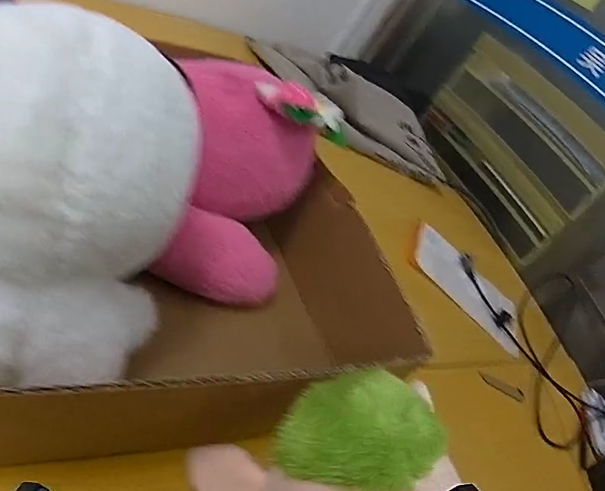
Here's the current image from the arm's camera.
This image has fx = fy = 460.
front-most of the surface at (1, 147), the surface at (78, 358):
The surface at (1, 147)
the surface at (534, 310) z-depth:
677 mm
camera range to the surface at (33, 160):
127 mm
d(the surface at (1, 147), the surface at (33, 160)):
12 mm
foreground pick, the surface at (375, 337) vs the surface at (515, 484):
The surface at (375, 337)
